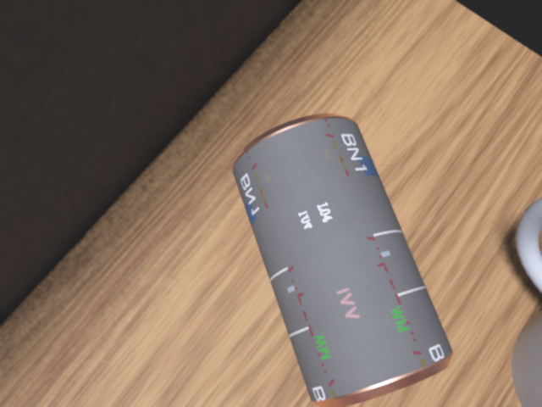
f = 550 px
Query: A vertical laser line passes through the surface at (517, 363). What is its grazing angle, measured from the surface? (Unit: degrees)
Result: 8 degrees
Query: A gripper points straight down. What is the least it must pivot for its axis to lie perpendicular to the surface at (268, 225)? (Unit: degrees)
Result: 57 degrees
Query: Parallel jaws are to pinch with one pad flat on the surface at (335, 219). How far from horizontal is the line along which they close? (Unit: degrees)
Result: 86 degrees
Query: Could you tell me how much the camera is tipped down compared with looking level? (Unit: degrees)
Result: 73 degrees
